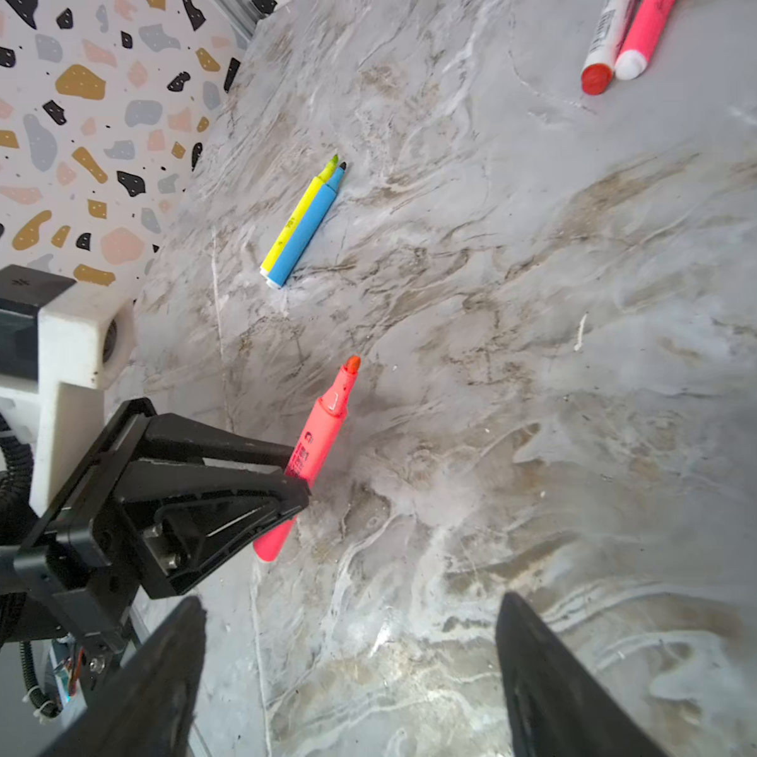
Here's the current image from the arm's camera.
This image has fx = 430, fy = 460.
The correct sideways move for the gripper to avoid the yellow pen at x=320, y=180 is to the right.
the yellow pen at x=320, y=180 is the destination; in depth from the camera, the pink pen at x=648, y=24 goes farther
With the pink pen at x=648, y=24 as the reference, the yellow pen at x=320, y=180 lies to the left in the picture.
